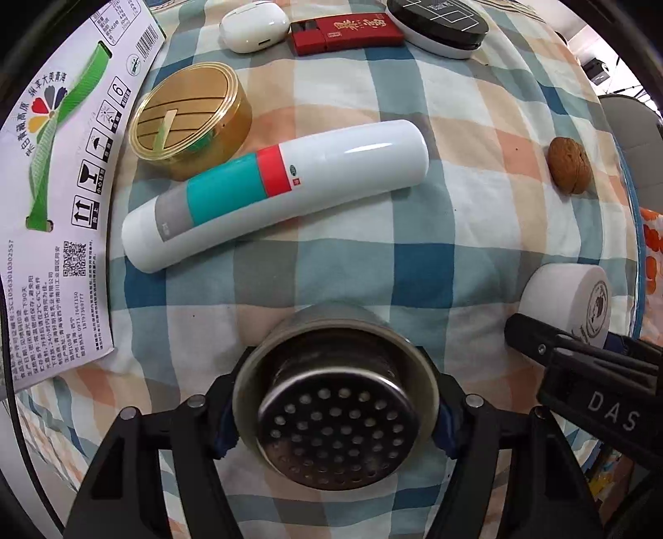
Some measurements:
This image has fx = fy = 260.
Query: What's the depth of the steel tea strainer seen at x=335, y=410 in this frame?
[A] 2 cm
[B] 7 cm
[C] 1 cm
[D] 4 cm
Result: [B]
Query: Work out how far the spot at pixel x=281, y=233 is from the steel tea strainer seen at x=335, y=410.
[A] 18 cm
[B] 4 cm
[C] 9 cm
[D] 2 cm
Result: [C]
Query: Tell me the distance from the viewpoint to the spot at pixel x=398, y=446.
[A] 1 cm
[B] 3 cm
[C] 2 cm
[D] 7 cm
Result: [D]
Query: Roughly how far is the spot at pixel x=286, y=471 from the plaid cloth seen at x=373, y=257 in the actual scene?
[A] 10 cm
[B] 20 cm
[C] 5 cm
Result: [A]
Query: How far away from the viewer does the spot at pixel x=334, y=382 sit?
[A] 14 cm
[B] 7 cm
Result: [B]
Query: Looking at this photo, is the spot at pixel x=489, y=231 or the spot at pixel x=286, y=471 farther from where the picture was taken?
[A] the spot at pixel x=286, y=471
[B] the spot at pixel x=489, y=231
Result: [B]
Query: Say how far the spot at pixel x=337, y=108 is from the spot at pixel x=143, y=296.
[A] 15 cm
[B] 22 cm
[C] 30 cm
[D] 43 cm
Result: [A]
Query: Depth reading at the plaid cloth seen at x=373, y=257?
[A] 20 cm
[B] 12 cm
[C] 7 cm
Result: [B]
